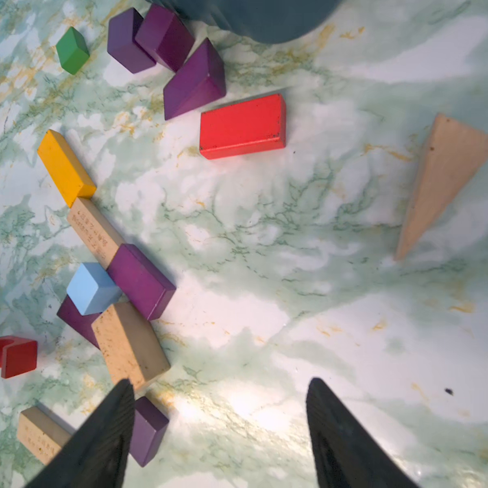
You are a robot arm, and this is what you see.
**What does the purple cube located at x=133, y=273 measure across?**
0.032 meters or so.

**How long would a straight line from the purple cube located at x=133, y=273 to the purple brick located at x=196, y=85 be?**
About 0.140 meters.

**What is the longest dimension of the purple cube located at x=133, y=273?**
Roughly 0.060 meters at its longest.

